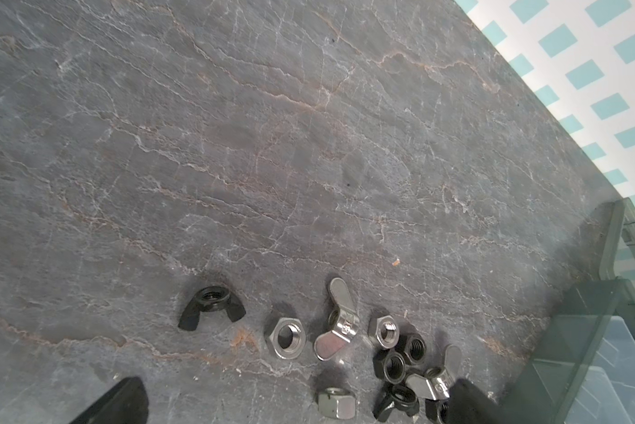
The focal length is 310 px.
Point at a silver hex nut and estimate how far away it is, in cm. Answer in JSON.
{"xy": [337, 400], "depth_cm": 18.6}
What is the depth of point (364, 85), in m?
0.287
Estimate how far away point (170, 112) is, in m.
0.207
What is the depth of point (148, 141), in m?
0.196
